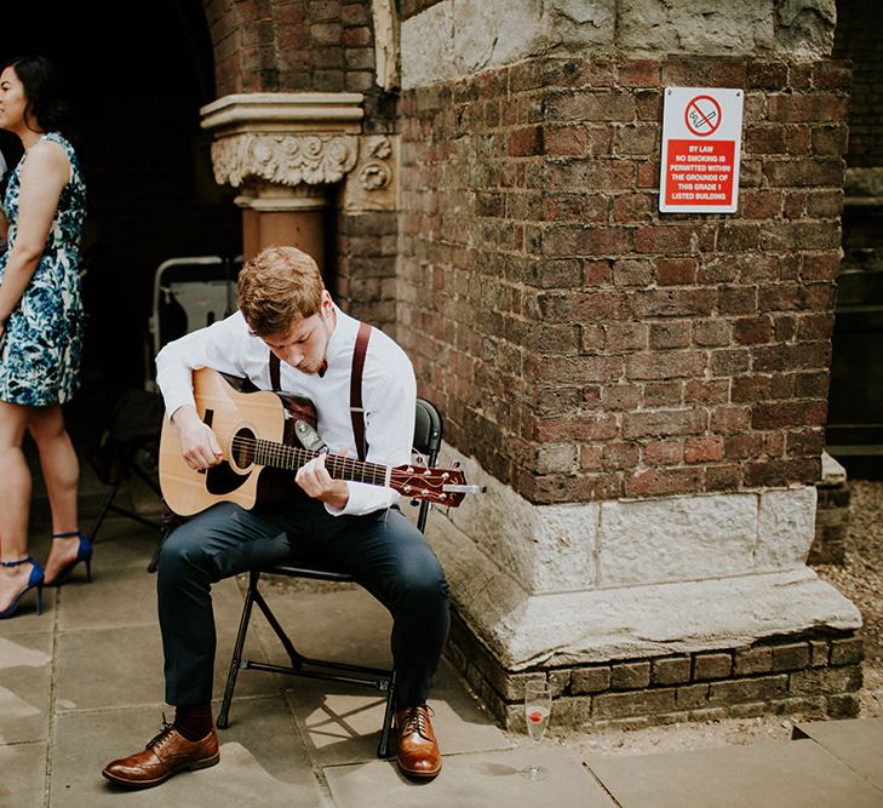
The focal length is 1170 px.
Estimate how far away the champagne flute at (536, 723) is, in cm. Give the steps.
Endpoints: (537, 680), (537, 777)
Real size ~ 27.9 cm
Size in pixels = 777 - 680 = 97 px
Distance from the camera = focal length * real size / size in pixels = 1170 * 27.9 / 97 = 336.5 cm
